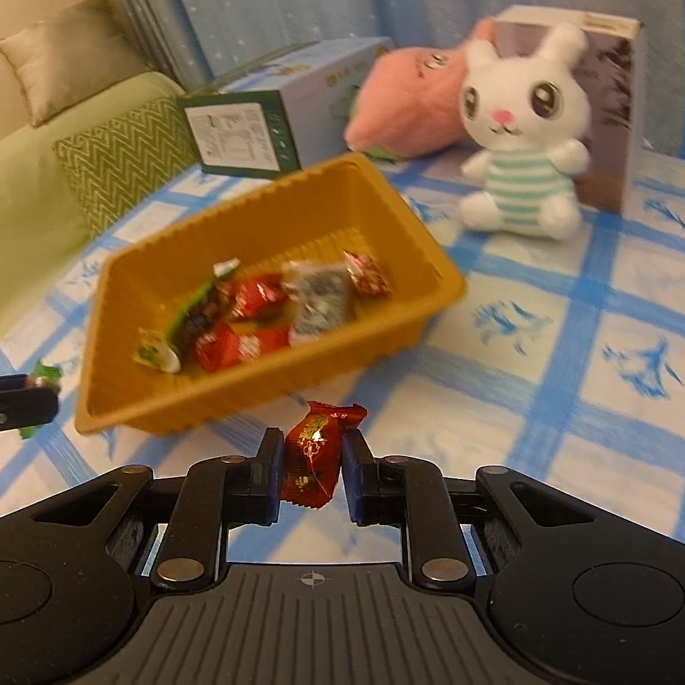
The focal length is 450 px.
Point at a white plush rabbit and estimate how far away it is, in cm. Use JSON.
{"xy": [525, 109], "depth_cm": 29.5}
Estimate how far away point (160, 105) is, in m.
1.180
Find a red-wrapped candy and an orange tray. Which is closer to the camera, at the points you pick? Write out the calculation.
Red-wrapped candy: at (314, 443), depth ≈ 13.5 cm
Orange tray: at (335, 207), depth ≈ 41.7 cm
Compare the depths: 13.5 < 41.7
Closer: red-wrapped candy
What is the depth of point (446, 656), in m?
0.040
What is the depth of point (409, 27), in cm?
66.0
